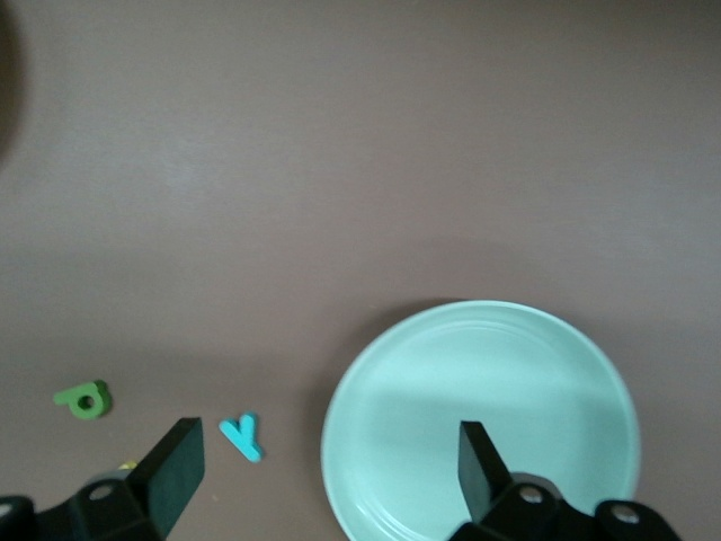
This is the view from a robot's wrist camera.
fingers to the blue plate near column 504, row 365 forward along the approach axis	12.1 centimeters.
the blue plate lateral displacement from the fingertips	Right: 10.5 centimeters.
